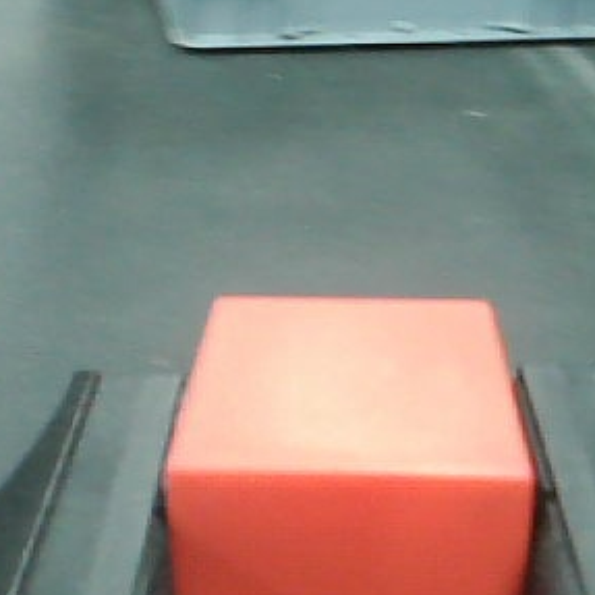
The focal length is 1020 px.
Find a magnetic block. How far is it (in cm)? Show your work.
Location: (353, 482)
Opposite edges: (168, 494), (533, 494)
Apparent size = 533 - 168 = 365 px
True size ~ 3.2 cm
Distance = focal length * true size / apparent size = 1020 * 3.2 / 365 = 8.9 cm
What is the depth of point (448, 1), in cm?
87.2
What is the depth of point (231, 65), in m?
0.890
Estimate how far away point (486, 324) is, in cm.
11.7
